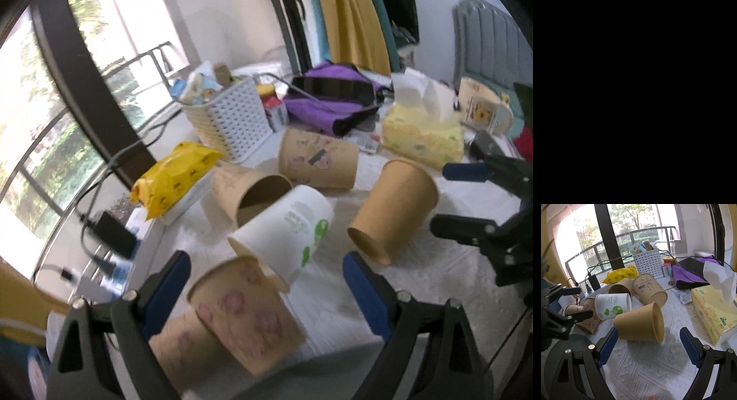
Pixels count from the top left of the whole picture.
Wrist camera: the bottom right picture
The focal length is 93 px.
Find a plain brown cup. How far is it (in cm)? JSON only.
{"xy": [641, 322], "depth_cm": 13.0}
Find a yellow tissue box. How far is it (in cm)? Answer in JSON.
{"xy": [718, 312], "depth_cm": 11.3}
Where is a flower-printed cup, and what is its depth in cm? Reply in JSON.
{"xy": [589, 322], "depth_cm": 19.0}
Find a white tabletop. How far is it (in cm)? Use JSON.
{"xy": [650, 362], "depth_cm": 13.1}
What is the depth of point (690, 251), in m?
1.715
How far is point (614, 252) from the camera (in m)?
0.390
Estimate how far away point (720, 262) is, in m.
0.258
